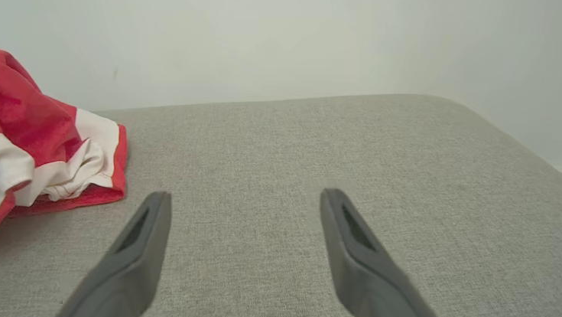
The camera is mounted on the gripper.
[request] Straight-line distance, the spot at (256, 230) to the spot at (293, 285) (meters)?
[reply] 0.054 m
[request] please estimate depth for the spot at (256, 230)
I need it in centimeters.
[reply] 27.0 cm
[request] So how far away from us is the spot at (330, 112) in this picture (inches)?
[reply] 18.4 in
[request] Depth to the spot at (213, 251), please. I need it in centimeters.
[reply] 25.1 cm
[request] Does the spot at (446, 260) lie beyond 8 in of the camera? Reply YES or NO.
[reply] YES
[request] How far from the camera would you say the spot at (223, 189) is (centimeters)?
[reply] 30.9 cm
